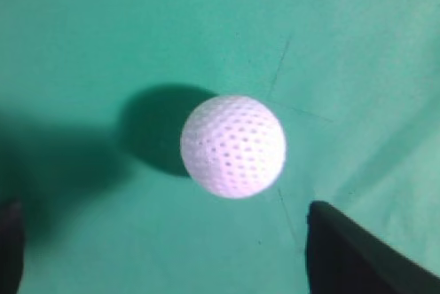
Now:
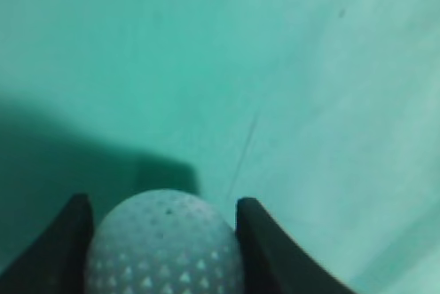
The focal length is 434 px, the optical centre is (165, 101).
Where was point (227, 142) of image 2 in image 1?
[268, 60]
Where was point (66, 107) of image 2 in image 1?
[149, 31]
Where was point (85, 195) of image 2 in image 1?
on the gripper
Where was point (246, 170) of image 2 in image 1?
[282, 82]
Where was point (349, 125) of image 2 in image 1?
[360, 48]
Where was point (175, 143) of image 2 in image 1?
[228, 60]
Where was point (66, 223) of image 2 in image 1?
on the gripper
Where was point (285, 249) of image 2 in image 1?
on the gripper
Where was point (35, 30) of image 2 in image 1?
out of view
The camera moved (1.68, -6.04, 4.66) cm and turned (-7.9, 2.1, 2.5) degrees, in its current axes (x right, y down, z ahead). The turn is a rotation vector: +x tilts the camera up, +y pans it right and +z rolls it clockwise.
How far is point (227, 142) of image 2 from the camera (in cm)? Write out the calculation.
In image 1: (268, 60)
Lens distortion: small
Corrected for the turn = (268, 60) rotated by (7.9, -2.1, -2.5) degrees = (250, -5)
Shift in y = -5 - 142 = -147 px
Pixels from centre = -5 - 101 = -106 px
Depth = (focal length * move down - pixels from centre * move ahead) / shift = (434 * (-6.04) - (-106) * 4.66) / (-147) = (-2621.36 - (-493.96)) / (-147) = -2127.4 / (-147) = 14.5 cm
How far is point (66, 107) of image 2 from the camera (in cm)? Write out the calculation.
In image 1: (149, 31)
Lens distortion: small
Corrected for the turn = (149, 31) rotated by (7.9, -2.1, -2.5) degrees = (128, -31)
Shift in y = -31 - 107 = -138 px
Pixels from centre = -31 - 101 = -132 px
Depth = (focal length * move down - pixels from centre * move ahead) / shift = (434 * (-6.04) - (-132) * 4.66) / (-138) = (-2621.36 - (-615.12)) / (-138) = -2006.24 / (-138) = 14.5 cm
